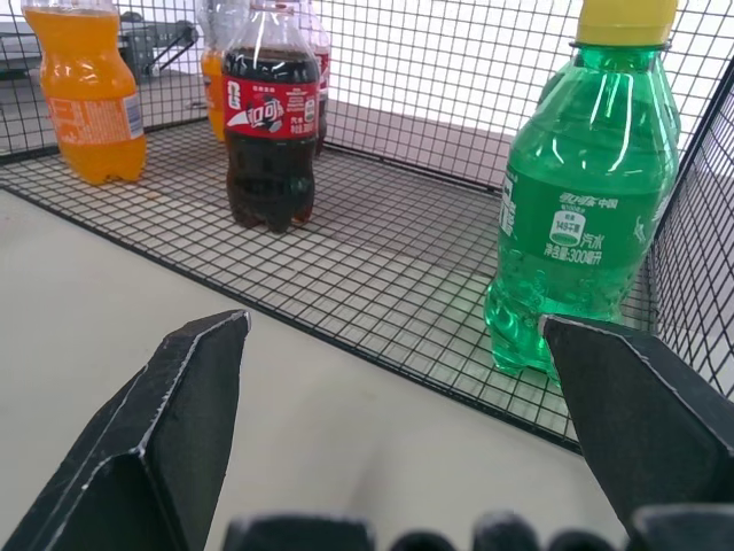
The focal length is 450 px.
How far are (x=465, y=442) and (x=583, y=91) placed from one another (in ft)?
0.462

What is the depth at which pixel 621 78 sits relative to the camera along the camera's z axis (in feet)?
0.518

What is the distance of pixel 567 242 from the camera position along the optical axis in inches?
6.97

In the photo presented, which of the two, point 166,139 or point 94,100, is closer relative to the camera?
point 94,100

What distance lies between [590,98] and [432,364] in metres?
0.130

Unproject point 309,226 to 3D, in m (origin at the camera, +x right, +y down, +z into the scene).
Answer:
(-0.040, -0.035, 0.330)

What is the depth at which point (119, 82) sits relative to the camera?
1.088 feet

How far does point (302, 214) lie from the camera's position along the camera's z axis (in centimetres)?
32.6

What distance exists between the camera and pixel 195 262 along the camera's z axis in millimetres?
274

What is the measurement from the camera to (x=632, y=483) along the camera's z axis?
74 mm

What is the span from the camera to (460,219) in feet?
1.187

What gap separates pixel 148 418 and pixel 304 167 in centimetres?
26.3

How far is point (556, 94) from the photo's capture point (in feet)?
0.566

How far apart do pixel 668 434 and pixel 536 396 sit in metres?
0.150

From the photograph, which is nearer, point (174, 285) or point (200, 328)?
point (200, 328)

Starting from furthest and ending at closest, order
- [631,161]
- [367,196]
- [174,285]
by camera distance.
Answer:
1. [367,196]
2. [174,285]
3. [631,161]

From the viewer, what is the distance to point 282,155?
291mm

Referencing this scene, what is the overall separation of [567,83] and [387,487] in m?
0.163

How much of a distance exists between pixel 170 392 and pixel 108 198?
0.321 meters

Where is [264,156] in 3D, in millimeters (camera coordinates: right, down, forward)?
(-63, -74, 286)

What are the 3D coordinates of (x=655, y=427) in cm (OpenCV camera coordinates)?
(4.4, 2.3, 6.8)

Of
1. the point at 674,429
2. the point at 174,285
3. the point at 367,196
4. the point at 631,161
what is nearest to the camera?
the point at 674,429
